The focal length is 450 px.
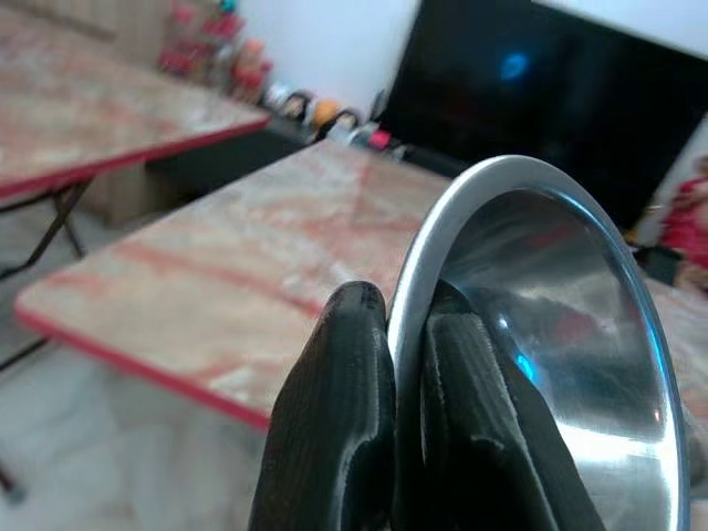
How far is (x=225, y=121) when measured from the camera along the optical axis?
0.959 meters

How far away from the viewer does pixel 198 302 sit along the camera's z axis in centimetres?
40.2

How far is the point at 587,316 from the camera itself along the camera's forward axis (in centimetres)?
16.1

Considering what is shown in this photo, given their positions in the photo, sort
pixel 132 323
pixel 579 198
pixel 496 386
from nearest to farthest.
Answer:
1. pixel 496 386
2. pixel 579 198
3. pixel 132 323

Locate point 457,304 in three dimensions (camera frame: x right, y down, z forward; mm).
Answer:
(18, 7, 82)

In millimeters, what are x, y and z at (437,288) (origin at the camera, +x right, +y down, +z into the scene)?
(16, 5, 91)

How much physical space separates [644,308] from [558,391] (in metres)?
0.042

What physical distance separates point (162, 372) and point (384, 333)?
0.297m

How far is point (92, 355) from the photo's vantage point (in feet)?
1.077

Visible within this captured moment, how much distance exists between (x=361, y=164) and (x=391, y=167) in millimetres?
81

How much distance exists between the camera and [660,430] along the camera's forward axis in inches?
5.99

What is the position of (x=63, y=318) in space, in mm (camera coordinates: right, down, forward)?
(-225, 42, 342)

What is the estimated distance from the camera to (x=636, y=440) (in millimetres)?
154

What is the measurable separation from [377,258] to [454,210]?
0.488 metres

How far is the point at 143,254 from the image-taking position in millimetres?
443

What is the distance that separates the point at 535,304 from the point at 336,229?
0.481 metres

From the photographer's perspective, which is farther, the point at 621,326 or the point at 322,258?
the point at 322,258

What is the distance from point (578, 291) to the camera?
15.9 cm

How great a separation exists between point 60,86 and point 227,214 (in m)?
0.566

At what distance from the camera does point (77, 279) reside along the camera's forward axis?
0.384 meters

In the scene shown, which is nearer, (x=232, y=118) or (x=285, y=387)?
(x=285, y=387)

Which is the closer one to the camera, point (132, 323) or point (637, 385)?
point (637, 385)

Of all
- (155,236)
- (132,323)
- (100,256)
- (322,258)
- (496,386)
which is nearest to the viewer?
(496,386)
